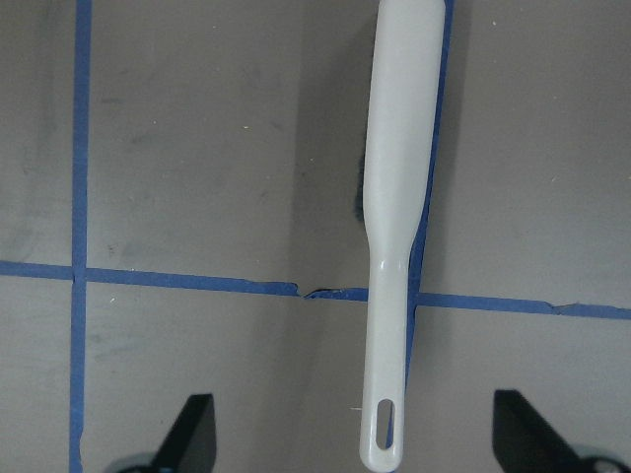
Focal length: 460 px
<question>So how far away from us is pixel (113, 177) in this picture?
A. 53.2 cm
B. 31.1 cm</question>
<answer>B.</answer>
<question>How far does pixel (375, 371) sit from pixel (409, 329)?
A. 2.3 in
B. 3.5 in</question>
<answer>B.</answer>
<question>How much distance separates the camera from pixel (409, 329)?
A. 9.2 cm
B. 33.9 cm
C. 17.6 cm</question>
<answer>B.</answer>
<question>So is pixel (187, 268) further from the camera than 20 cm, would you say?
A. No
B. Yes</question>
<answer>B.</answer>
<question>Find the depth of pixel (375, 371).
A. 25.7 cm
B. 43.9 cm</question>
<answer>A.</answer>
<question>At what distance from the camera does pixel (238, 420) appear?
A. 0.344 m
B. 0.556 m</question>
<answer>A.</answer>
